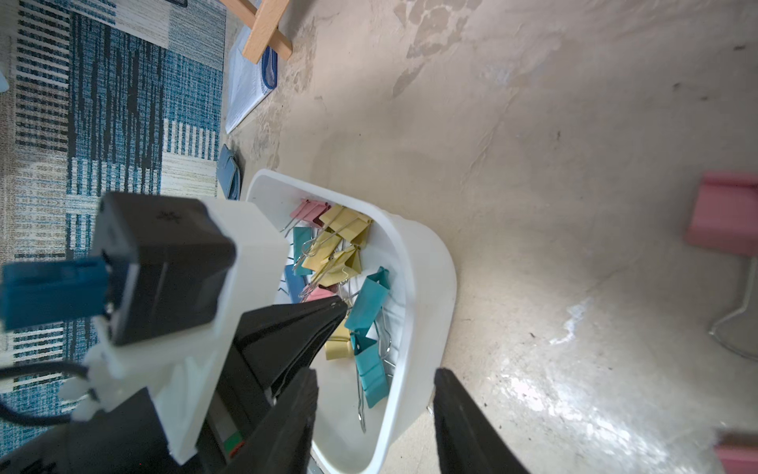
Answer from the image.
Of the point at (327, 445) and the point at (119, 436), the point at (119, 436) is higher.
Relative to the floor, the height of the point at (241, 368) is 126 millimeters.
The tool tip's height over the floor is 98 millimeters.
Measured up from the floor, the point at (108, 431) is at 168 millimeters.
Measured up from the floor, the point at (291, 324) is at 98 millimeters.
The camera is 165 millimeters above the floor.
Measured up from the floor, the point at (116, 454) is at 165 millimeters.
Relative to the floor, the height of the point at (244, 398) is 127 millimeters.
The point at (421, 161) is 0 millimeters above the floor.
